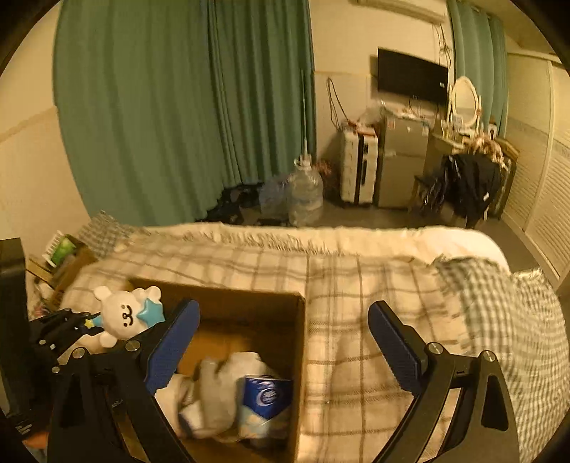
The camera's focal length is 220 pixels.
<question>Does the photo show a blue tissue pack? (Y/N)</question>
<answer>Y</answer>
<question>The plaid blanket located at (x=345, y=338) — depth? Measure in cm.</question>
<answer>26.3</answer>
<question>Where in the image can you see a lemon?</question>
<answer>not in frame</answer>
